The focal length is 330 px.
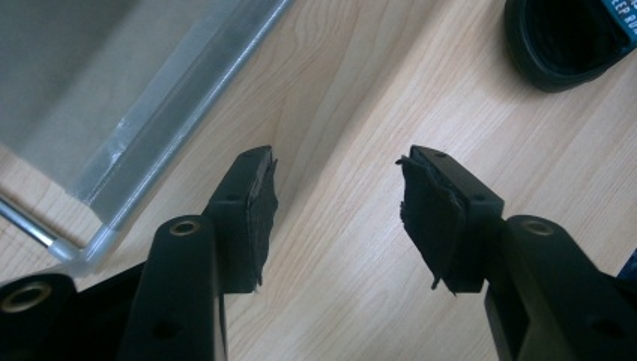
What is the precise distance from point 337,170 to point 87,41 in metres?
0.184

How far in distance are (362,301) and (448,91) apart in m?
0.155

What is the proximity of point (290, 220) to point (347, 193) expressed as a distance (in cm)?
4.2

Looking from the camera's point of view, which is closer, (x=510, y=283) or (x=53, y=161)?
(x=510, y=283)

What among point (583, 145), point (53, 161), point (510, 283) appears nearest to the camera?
point (510, 283)

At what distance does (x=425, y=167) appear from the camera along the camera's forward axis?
10.1cm

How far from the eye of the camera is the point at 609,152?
23.0cm

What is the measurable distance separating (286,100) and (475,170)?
13.8 centimetres

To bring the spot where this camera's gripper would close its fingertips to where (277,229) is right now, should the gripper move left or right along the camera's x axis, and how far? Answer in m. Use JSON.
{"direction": "left", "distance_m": 0.032}

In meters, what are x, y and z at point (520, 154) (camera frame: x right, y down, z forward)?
(0.141, -0.019, 0.226)

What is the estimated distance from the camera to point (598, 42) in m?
0.199

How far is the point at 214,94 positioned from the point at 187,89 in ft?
0.059

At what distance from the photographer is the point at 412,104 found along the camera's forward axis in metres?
0.223

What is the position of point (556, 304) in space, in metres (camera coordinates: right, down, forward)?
(0.039, 0.020, 0.053)

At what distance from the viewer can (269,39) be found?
0.718ft

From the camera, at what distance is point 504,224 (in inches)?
3.03

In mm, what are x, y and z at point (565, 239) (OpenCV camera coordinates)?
(53, 13, 70)

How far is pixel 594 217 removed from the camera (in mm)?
228

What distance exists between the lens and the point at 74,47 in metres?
0.210

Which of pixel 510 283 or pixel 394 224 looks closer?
pixel 510 283

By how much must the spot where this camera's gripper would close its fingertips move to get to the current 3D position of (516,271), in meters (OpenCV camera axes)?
(0.036, 0.023, -0.041)

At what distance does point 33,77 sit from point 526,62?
1.044ft

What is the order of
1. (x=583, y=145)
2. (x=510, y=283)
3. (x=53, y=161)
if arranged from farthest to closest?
(x=583, y=145)
(x=53, y=161)
(x=510, y=283)

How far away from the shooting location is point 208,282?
60 millimetres

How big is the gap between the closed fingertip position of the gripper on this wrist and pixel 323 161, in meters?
0.111

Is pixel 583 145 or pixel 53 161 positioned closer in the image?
pixel 53 161

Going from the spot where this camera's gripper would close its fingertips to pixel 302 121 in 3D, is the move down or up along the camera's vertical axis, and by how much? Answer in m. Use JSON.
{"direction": "up", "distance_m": 0.035}
